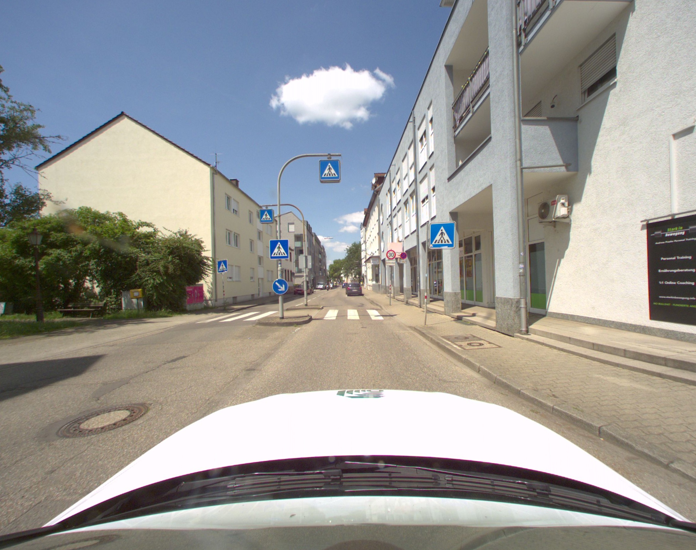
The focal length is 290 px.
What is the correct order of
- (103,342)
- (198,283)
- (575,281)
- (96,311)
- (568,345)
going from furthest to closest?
1. (198,283)
2. (96,311)
3. (103,342)
4. (575,281)
5. (568,345)

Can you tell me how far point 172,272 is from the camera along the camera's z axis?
49.9 ft

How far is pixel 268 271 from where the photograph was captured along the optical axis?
34.4 metres

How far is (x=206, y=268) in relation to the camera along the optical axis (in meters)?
18.3

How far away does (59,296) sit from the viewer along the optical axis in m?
16.0

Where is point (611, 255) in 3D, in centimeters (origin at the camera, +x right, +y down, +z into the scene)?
(570, -41, 606)

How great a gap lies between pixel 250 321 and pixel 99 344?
468 centimetres

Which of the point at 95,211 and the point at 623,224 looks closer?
the point at 623,224

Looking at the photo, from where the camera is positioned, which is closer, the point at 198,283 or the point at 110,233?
the point at 110,233

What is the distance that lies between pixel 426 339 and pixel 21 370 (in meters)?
8.77

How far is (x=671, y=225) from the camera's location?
4903 millimetres

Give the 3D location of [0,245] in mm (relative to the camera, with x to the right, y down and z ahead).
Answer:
(-18391, -1509, 15788)

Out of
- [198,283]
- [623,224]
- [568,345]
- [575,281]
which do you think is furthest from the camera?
[198,283]

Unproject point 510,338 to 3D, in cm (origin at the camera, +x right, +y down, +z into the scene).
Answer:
(373, 145, 647)

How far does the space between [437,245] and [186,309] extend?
14874mm

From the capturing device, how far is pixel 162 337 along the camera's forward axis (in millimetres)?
9065

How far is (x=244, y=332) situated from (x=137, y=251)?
10.6 meters

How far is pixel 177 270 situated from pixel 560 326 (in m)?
16.8

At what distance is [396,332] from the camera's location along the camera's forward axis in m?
8.51

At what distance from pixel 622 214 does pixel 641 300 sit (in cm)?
177

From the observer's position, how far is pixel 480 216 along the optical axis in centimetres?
1110

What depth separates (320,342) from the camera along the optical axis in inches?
286

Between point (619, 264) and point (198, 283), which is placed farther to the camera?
point (198, 283)
